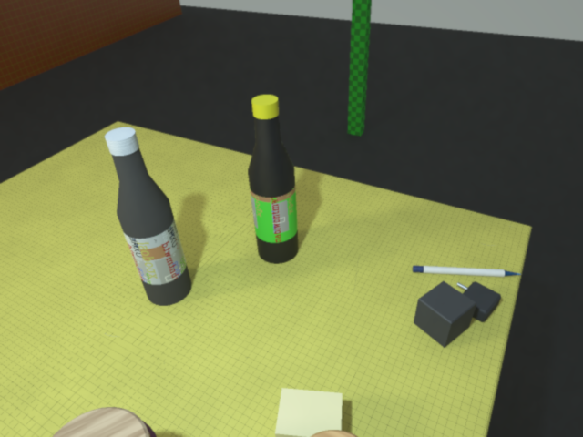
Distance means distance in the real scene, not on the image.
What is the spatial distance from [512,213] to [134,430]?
2.02 m

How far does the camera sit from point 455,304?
19.15 inches

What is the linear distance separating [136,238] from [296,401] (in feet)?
0.82

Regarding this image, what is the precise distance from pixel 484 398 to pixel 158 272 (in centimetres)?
38.7

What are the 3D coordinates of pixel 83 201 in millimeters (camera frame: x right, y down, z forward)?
(-365, -30, 764)

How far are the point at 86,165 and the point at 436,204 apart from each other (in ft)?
2.19

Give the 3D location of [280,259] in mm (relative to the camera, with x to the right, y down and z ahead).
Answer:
(-16, 58, 612)

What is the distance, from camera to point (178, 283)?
21.83 inches

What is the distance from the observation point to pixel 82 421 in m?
0.32

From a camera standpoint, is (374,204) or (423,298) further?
(374,204)

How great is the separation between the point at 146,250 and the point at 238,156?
0.40 metres

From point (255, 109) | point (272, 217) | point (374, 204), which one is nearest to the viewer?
point (255, 109)

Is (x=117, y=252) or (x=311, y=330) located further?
(x=117, y=252)

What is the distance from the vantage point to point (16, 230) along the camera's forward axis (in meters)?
0.71

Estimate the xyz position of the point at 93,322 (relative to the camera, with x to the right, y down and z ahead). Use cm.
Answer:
(-25.0, 13.1, 54.9)

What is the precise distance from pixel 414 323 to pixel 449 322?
5.8 centimetres

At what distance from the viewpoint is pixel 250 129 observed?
278.6 cm

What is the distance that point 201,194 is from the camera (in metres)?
0.76

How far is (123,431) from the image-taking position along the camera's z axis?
1.028 feet

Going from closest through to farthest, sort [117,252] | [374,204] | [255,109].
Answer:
[255,109] → [117,252] → [374,204]

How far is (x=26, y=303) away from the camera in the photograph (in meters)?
0.58

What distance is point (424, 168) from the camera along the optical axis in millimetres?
2322
